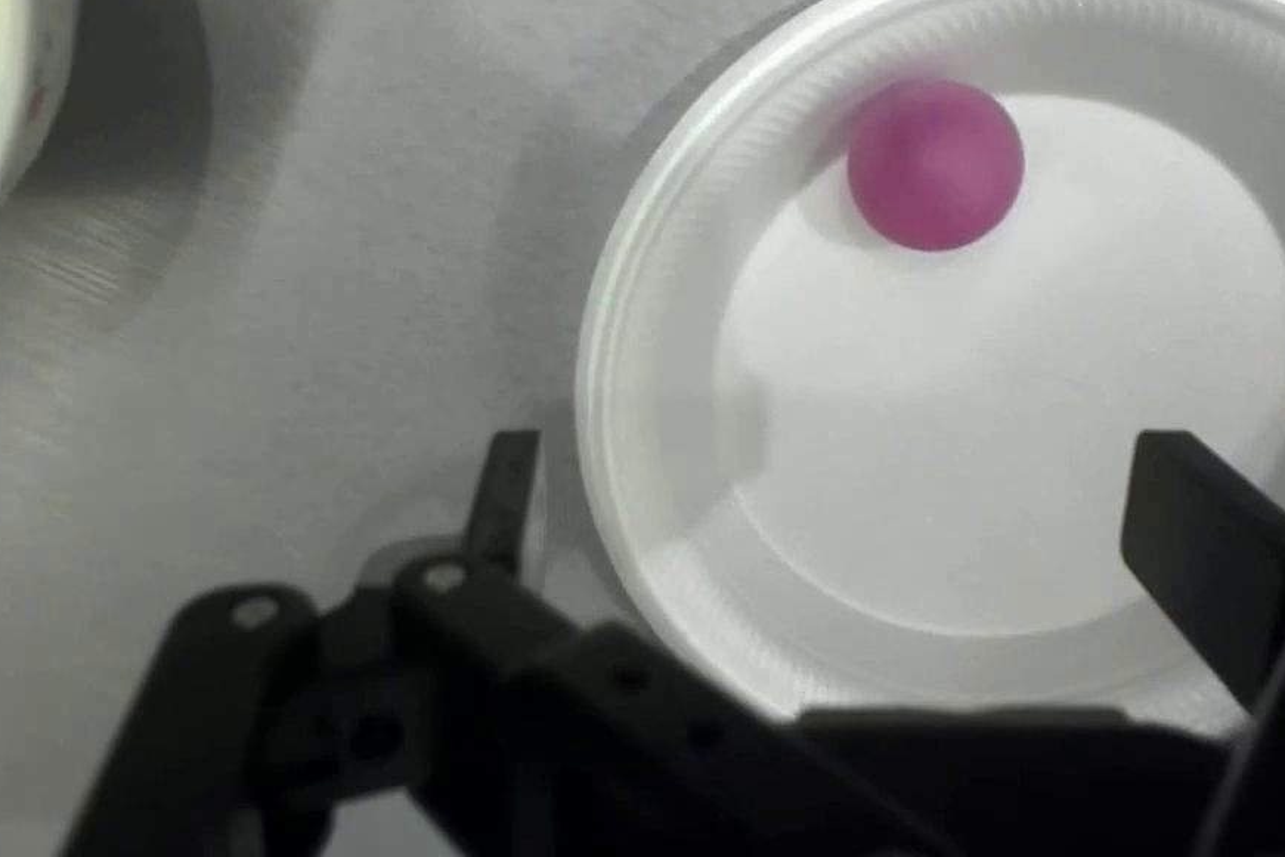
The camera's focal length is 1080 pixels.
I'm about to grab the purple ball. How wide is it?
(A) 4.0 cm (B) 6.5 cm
(A)

